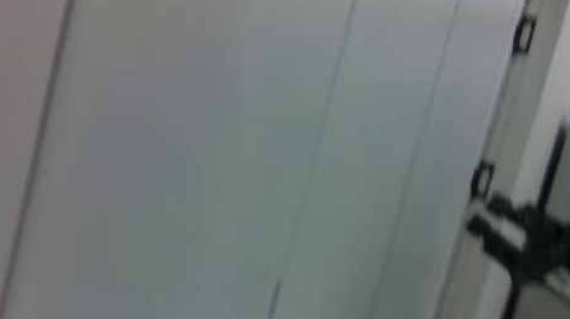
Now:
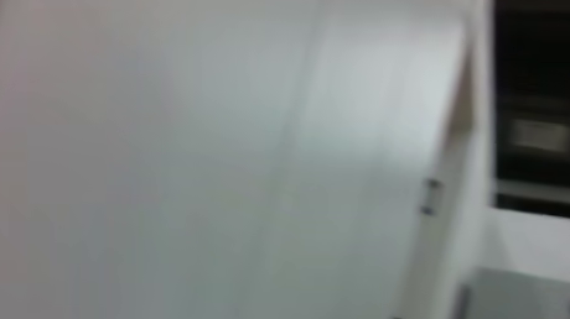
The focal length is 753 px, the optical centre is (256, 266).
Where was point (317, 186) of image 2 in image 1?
[393, 27]
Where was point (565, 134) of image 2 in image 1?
out of view
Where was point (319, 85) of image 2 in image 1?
out of view
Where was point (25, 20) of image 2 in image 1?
out of view
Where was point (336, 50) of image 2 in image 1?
out of view
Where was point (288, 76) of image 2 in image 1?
out of view
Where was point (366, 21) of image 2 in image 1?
out of view
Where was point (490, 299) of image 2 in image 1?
out of view
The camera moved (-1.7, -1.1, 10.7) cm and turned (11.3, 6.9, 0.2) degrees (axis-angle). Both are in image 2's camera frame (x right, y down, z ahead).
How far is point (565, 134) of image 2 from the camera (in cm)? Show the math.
In image 1: out of view, so can't triangulate
Estimated depth ≈ 313.0 cm
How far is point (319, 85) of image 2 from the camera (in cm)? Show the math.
In image 1: out of view, so can't triangulate
Estimated depth ≈ 67.7 cm
